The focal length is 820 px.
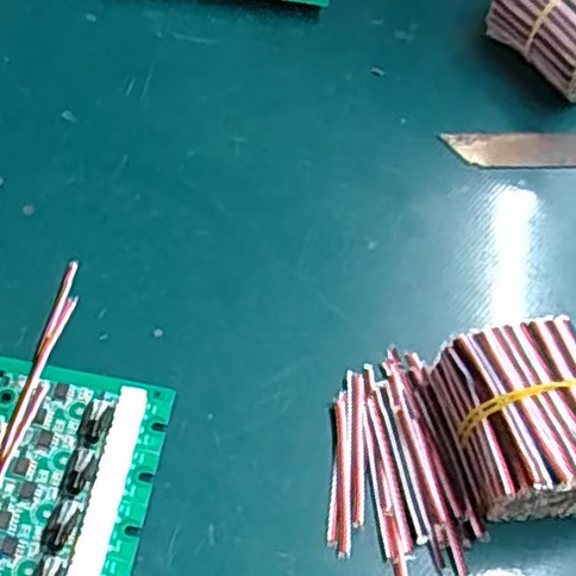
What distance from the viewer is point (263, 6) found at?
35.7 centimetres

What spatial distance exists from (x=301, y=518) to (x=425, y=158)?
153 millimetres

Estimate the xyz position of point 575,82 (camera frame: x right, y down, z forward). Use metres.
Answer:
(0.111, -0.079, 0.332)

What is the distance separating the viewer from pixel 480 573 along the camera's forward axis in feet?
0.740

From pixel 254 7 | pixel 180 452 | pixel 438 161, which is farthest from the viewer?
pixel 254 7

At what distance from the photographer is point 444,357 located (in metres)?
0.241

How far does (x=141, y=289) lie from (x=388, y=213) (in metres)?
0.094

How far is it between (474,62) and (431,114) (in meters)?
0.040

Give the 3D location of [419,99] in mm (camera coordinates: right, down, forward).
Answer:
(52, -75, 339)

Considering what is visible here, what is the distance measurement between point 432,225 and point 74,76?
14.9 cm

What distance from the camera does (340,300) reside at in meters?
0.276

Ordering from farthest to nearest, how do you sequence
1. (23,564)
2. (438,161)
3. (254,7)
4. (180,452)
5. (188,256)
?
(254,7) > (438,161) > (188,256) > (180,452) > (23,564)

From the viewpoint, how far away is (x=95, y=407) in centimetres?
23.8

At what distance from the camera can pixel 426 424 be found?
0.246 metres

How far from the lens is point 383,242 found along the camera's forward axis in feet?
0.959

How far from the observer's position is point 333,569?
222mm

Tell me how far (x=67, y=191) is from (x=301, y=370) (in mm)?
106

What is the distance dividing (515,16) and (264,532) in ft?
0.760

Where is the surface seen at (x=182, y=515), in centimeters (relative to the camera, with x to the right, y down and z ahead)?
(-3.0, 6.4, 22.7)

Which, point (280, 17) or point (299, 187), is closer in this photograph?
point (299, 187)

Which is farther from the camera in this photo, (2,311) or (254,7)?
(254,7)

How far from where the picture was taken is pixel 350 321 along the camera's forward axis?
0.272m
